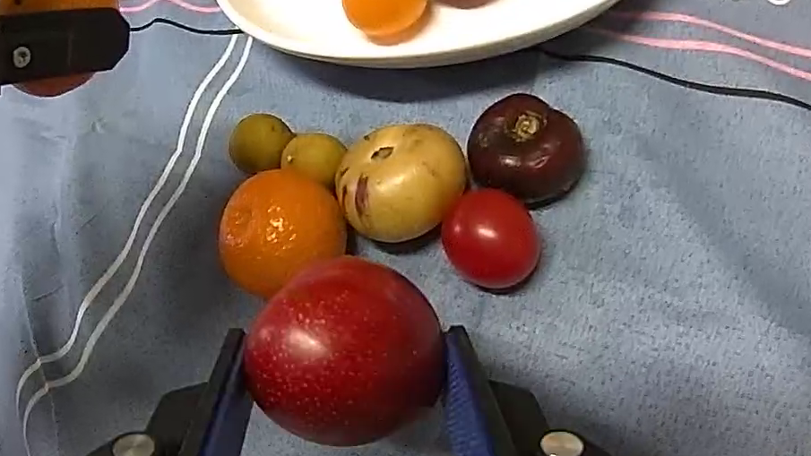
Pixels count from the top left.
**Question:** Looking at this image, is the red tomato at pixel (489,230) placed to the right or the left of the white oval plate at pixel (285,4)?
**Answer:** right

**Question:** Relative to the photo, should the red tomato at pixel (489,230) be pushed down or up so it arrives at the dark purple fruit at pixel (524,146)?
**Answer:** up

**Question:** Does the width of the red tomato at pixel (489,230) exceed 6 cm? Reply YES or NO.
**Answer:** NO

